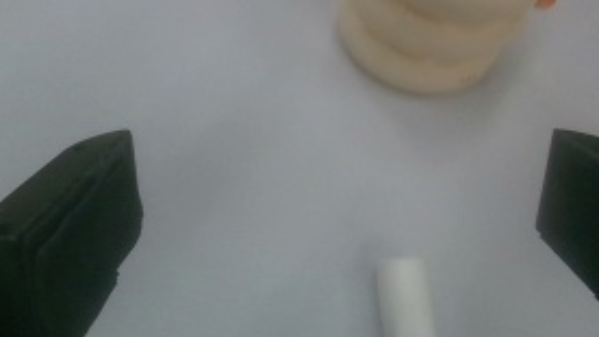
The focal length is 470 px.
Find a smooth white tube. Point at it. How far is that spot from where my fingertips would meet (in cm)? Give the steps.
Where the fingertips would meet: at (331, 153), depth ≈ 11.4 cm
Smooth white tube: at (406, 320), depth ≈ 21.4 cm
Forward = object depth - fingertip depth = 21.4 - 11.4 = 10.0 cm
Right of the fingertips ≈ 4.3 cm
Down from the fingertips ≈ 8.3 cm
Distance = sqrt(forward^2 + right^2 + down^2) = sqrt(10.0^2 + 4.3^2 + 8.3^2) = 13.7 cm
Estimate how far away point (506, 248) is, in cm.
25.0
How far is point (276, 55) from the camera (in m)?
0.294
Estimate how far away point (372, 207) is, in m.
0.253
